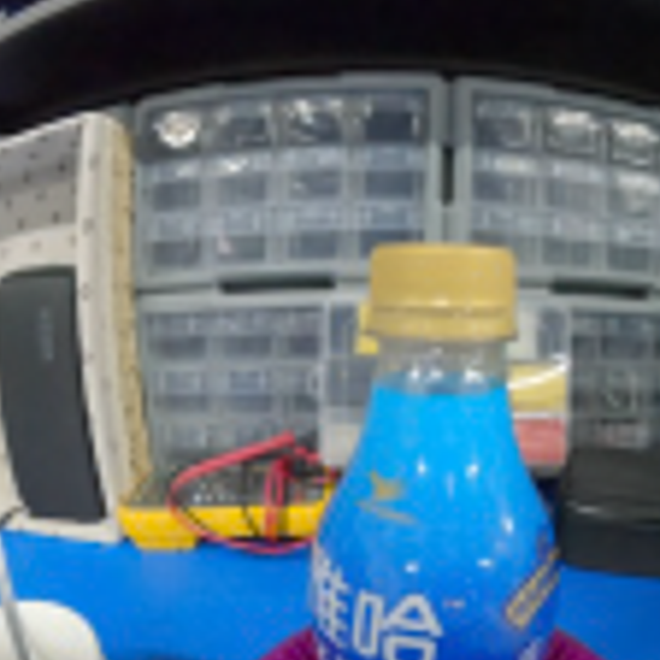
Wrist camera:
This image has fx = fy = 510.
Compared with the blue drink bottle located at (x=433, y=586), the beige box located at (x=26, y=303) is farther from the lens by 28.9 cm.
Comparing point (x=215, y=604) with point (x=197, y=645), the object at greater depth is point (x=215, y=604).
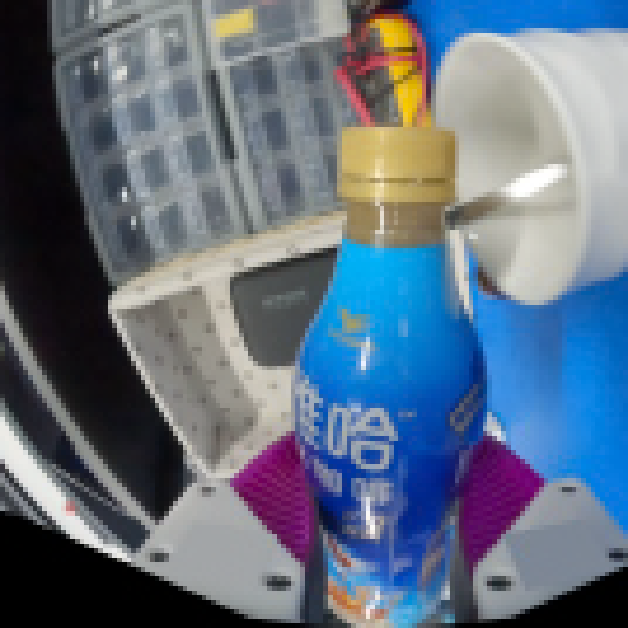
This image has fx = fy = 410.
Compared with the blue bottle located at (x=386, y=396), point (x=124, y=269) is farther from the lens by 34.6 cm.
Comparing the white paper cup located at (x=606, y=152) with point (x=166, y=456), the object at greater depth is point (x=166, y=456).
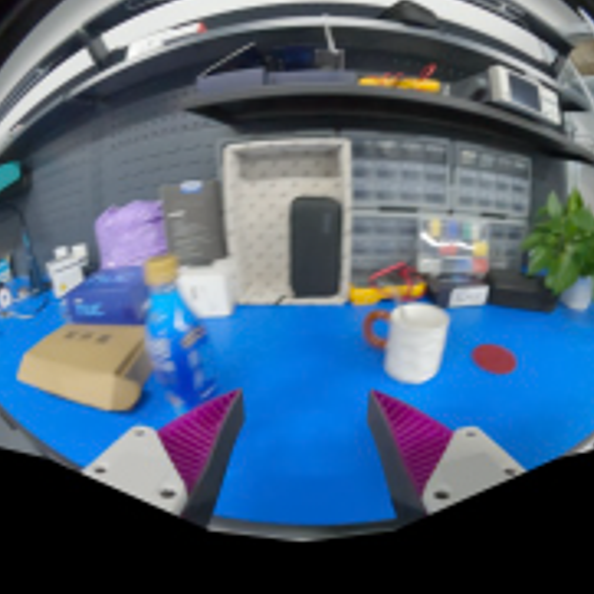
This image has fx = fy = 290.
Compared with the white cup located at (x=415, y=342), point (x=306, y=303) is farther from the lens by 29.3 cm.
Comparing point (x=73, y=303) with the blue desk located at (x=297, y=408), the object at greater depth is point (x=73, y=303).
